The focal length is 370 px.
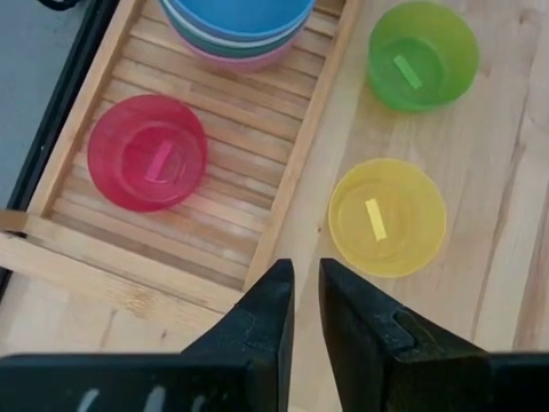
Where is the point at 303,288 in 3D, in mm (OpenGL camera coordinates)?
(31, -90, -400)

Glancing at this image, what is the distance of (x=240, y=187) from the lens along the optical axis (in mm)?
409

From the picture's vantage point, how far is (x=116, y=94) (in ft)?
1.361

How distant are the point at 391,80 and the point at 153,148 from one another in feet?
0.924

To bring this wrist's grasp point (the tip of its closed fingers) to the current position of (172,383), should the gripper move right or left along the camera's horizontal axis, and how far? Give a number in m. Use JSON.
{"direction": "left", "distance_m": 0.020}

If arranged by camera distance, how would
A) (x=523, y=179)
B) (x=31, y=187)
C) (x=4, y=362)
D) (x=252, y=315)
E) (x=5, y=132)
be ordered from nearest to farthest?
1. (x=4, y=362)
2. (x=252, y=315)
3. (x=31, y=187)
4. (x=523, y=179)
5. (x=5, y=132)

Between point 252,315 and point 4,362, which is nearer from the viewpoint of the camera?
point 4,362

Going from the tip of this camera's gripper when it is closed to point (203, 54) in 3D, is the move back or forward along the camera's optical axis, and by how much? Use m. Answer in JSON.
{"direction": "forward", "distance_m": 0.238}

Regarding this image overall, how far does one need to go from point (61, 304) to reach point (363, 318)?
0.410 metres

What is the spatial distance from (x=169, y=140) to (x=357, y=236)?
23.2 cm

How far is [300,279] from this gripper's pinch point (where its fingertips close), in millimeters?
299

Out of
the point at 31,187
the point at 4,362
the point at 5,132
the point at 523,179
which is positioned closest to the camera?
the point at 4,362

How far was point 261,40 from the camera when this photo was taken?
1.046ft

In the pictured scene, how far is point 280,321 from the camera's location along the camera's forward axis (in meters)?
0.066

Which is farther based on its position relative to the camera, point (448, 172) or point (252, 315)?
point (448, 172)

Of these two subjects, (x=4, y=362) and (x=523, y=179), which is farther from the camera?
(x=523, y=179)

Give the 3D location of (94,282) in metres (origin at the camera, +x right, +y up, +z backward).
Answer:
(-0.113, -0.048, -0.231)

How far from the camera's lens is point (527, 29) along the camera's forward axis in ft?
1.465

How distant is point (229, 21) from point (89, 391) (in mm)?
373

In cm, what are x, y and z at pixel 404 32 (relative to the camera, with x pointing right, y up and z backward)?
(15.0, 20.1, -42.9)

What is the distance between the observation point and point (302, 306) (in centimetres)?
39.8

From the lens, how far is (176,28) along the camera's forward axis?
0.330m

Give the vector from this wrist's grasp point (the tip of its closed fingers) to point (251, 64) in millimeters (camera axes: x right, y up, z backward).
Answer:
(-33, 157, -251)

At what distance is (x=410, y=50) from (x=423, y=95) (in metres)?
0.056

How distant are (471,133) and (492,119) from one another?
0.102 ft

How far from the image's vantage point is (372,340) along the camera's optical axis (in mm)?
63

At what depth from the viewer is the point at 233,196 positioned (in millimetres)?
407
